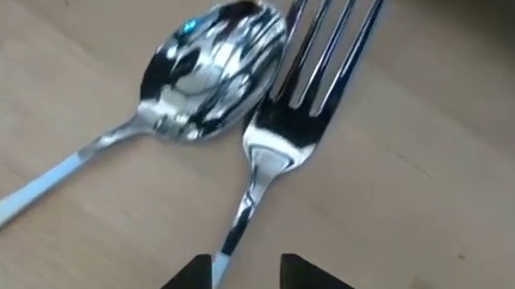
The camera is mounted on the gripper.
> Point to the fork.
[295, 102]
> I need the approach-axis distance from the fingertips to the spoon at [198, 71]. Tell me briefly.
21 mm in the pointing direction.
